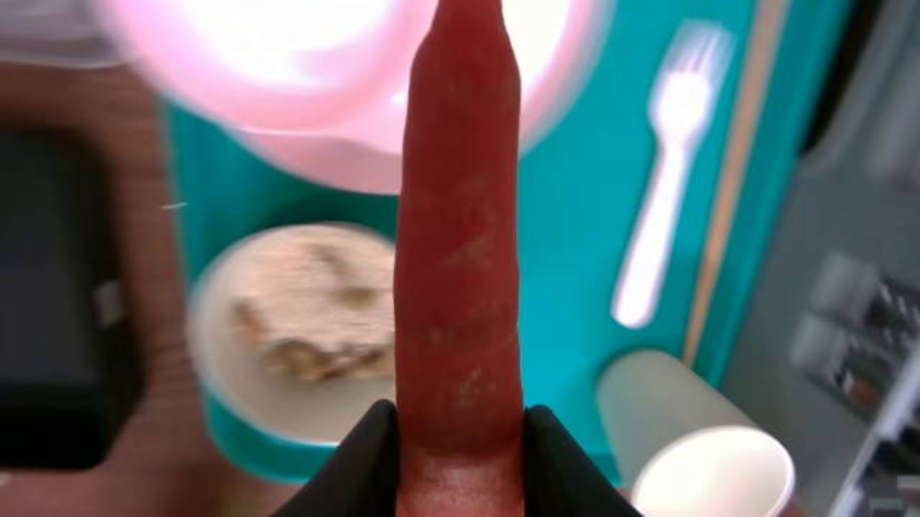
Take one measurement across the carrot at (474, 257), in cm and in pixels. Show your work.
Actual size ≈ 2.1 cm
Opposite edges: (398, 258), (517, 257)
Apparent size = √((517 − 398)² + (258 − 257)²) = 119 px
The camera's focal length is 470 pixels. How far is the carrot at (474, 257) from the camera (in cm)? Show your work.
Depth = focal length × actual size / apparent size = 470 × 2.1 / 119 = 8.3 cm
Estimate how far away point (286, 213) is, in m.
0.243
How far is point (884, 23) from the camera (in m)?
0.194
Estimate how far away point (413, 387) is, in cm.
8.2
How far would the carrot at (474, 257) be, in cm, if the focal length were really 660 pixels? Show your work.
Depth = focal length × actual size / apparent size = 660 × 2.1 / 119 = 11.6 cm
